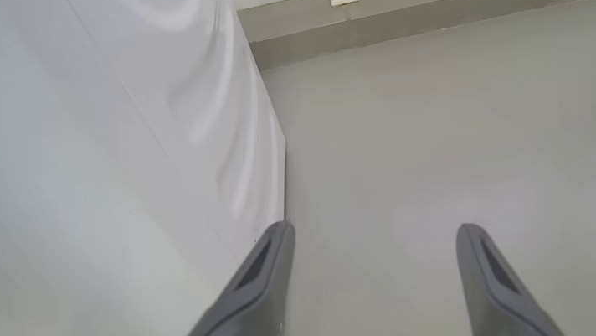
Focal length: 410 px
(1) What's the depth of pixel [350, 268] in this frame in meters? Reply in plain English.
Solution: 0.506m, roughly.
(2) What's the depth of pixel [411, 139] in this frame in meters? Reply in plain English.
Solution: 0.654m, roughly.
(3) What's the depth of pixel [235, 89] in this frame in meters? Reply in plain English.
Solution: 0.504m, roughly.
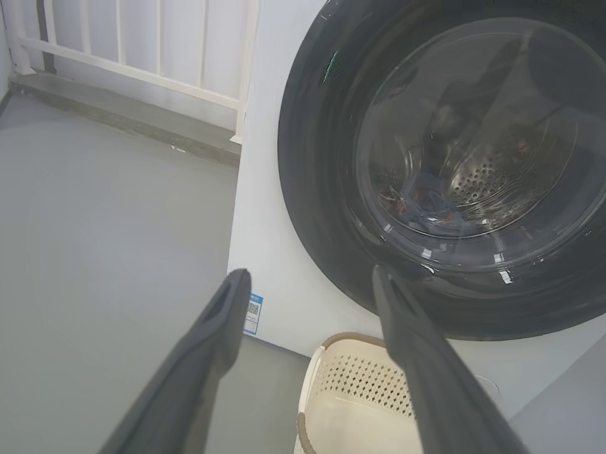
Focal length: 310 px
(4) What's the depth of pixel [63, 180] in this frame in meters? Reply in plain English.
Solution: 0.903m, roughly.
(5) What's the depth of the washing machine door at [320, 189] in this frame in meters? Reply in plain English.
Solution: 0.388m, roughly.
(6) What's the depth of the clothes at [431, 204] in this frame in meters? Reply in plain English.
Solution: 0.410m, roughly.
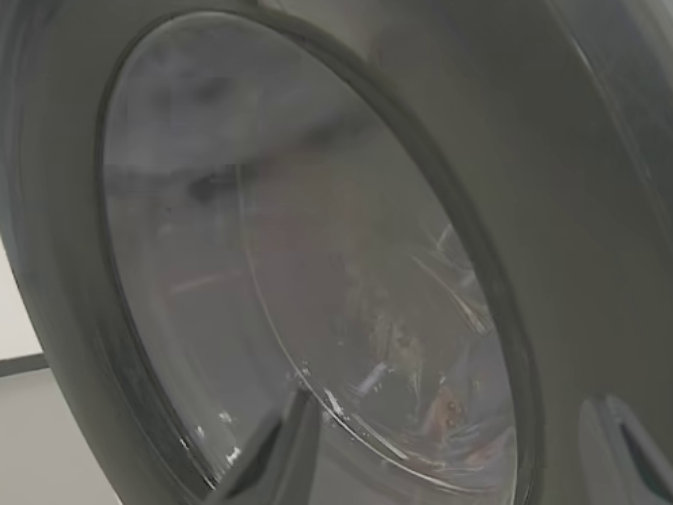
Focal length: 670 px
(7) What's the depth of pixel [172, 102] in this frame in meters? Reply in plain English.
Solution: 0.351m, roughly.
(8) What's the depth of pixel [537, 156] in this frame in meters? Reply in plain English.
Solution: 0.161m, roughly.
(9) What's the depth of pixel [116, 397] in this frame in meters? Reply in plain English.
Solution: 0.447m, roughly.
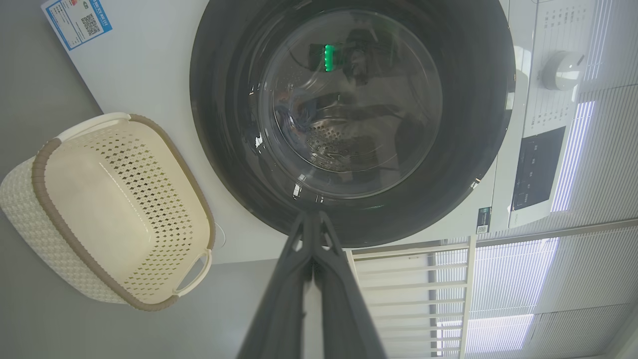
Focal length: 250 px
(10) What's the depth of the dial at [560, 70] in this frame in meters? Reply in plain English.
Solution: 0.318m, roughly.
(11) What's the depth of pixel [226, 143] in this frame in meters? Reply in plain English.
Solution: 0.391m, roughly.
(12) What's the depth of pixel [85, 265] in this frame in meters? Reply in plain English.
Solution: 0.268m, roughly.
